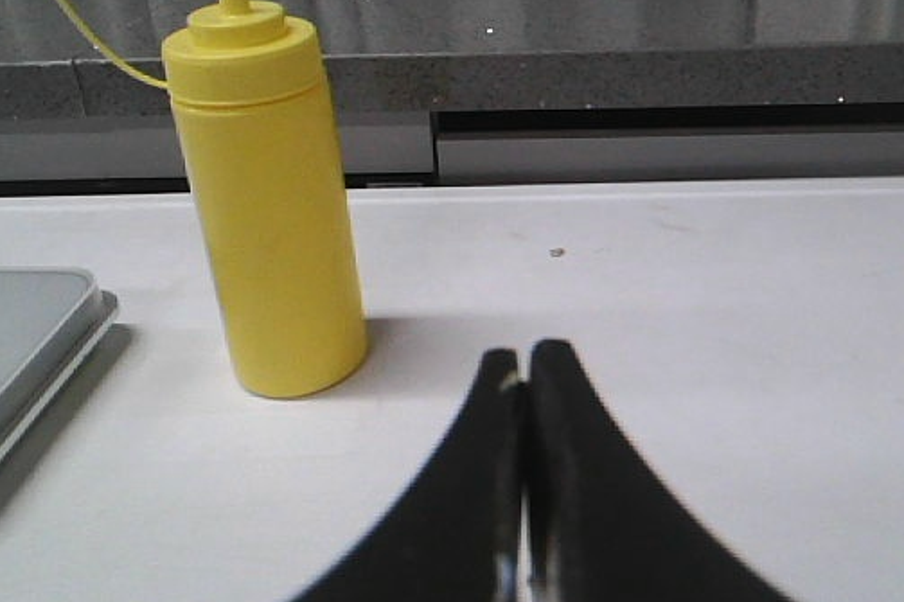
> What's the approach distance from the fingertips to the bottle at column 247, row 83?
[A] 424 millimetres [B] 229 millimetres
B
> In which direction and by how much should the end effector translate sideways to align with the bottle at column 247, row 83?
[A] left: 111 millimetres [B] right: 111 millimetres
A
